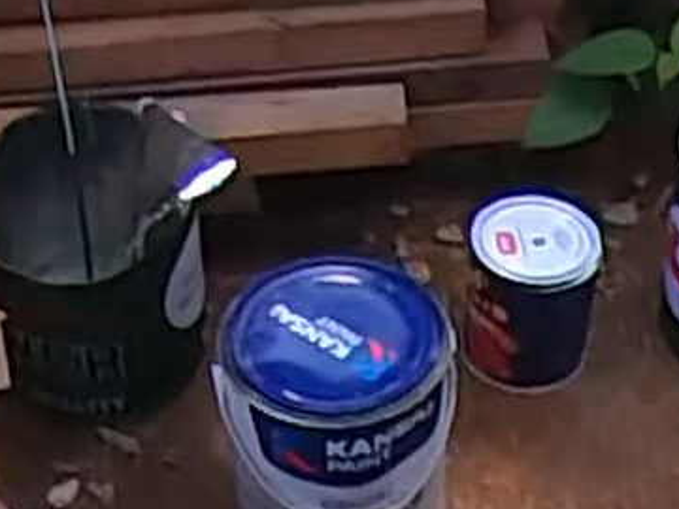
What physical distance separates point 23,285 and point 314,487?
0.27 m

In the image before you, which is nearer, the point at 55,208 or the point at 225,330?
the point at 225,330

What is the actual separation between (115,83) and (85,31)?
0.05 metres

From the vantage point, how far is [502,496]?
115.3 cm

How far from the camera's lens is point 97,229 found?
1327mm

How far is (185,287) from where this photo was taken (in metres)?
1.21

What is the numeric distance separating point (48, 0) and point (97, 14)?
59 millimetres

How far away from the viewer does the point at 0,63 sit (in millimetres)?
1310

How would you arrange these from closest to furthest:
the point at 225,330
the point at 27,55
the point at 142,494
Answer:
1. the point at 225,330
2. the point at 142,494
3. the point at 27,55

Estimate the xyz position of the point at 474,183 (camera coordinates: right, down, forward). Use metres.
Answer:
(0.128, -0.067, 1.371)

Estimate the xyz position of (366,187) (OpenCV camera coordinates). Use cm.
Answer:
(2.6, -6.3, 135.7)

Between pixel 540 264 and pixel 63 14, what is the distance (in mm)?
487

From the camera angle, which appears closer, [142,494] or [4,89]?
[142,494]

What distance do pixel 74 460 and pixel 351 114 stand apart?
381 millimetres

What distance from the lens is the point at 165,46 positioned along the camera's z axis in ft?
4.29

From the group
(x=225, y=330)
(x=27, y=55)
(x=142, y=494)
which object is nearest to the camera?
(x=225, y=330)

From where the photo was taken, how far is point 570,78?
1.30 meters

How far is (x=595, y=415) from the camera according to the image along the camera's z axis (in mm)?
1220

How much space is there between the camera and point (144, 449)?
120.6cm

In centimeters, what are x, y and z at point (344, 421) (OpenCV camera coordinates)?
(0.3, 11.3, 98.7)

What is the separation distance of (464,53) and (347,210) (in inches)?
7.40

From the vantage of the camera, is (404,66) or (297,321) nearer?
(297,321)

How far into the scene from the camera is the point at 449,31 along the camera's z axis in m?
1.30
